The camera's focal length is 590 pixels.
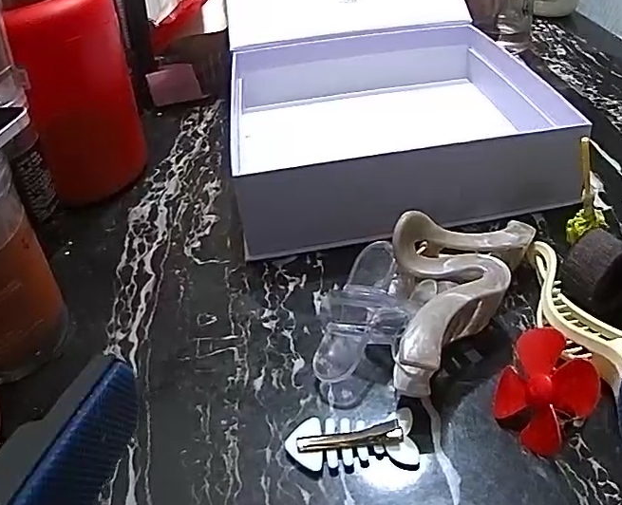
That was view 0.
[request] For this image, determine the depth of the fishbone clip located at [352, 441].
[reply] 23.7 centimetres
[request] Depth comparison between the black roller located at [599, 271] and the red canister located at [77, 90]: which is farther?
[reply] The red canister
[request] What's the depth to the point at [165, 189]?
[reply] 42.8 centimetres
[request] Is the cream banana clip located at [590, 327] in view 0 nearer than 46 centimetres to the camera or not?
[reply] Yes
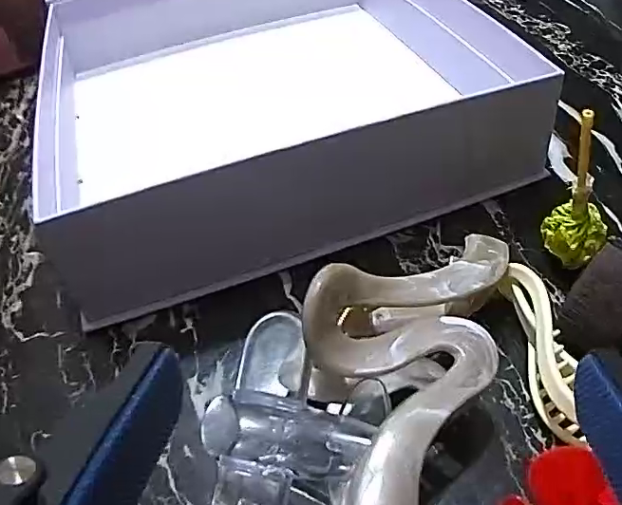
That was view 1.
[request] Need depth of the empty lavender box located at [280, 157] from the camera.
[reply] 20.1 centimetres
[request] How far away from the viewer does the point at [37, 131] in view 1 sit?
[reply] 22.2 centimetres
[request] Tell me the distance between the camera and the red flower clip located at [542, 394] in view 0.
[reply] 22.0 centimetres
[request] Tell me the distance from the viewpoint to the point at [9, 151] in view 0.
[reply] 33.0 centimetres
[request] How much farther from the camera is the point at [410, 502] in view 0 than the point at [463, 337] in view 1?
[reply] 4.8 centimetres
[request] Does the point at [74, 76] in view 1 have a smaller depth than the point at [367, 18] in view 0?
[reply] Yes
